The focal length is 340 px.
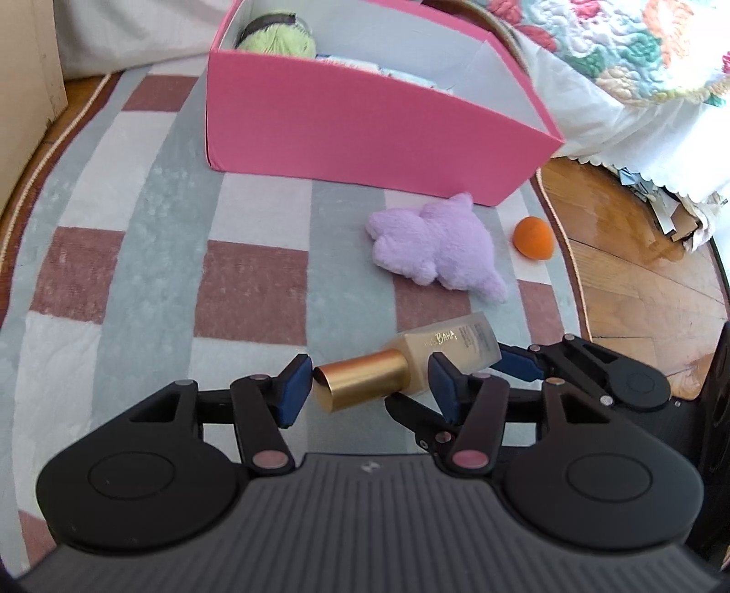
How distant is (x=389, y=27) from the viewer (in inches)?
12.04

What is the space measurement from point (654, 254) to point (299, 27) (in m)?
0.733

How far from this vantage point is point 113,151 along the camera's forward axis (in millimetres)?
208

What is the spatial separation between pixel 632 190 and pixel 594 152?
0.842ft

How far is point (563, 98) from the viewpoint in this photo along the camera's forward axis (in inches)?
14.10

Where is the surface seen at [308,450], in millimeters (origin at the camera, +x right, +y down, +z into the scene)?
(-34, 97, 176)

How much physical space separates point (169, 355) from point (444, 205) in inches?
8.58

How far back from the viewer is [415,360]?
0.163 meters

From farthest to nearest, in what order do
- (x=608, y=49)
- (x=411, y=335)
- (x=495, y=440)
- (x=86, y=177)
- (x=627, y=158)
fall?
(x=627, y=158), (x=608, y=49), (x=86, y=177), (x=411, y=335), (x=495, y=440)

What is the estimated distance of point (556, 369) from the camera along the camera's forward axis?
0.165m

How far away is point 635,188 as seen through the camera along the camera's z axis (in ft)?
1.903

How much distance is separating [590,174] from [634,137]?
126 millimetres

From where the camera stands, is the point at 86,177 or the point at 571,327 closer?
the point at 86,177

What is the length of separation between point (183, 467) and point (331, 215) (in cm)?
22.1

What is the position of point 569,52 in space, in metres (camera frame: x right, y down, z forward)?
(0.252, -0.288, 0.300)

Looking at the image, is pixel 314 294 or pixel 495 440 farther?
pixel 314 294

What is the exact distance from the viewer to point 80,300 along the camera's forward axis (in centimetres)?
15.9

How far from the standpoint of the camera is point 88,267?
0.169 m

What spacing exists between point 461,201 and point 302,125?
0.144 meters

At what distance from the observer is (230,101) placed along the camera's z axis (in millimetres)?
180

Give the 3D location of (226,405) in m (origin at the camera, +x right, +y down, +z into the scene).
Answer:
(-0.040, 0.035, 0.086)

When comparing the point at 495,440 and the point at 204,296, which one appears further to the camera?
the point at 204,296

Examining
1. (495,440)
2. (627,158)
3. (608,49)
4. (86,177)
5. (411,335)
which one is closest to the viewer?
(495,440)
